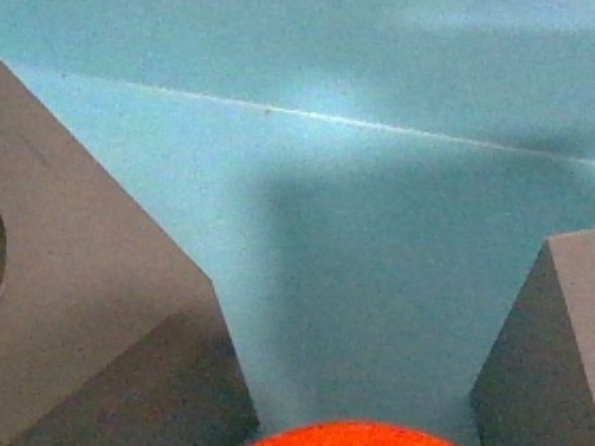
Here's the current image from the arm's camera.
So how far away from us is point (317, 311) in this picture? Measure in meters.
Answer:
around 0.230m
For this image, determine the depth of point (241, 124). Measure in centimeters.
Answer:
around 26.1cm
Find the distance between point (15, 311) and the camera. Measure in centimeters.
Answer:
around 13.8cm
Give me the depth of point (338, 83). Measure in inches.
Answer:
around 9.8in
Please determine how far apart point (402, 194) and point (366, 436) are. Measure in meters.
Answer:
around 0.167m
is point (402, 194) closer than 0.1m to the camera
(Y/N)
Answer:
N
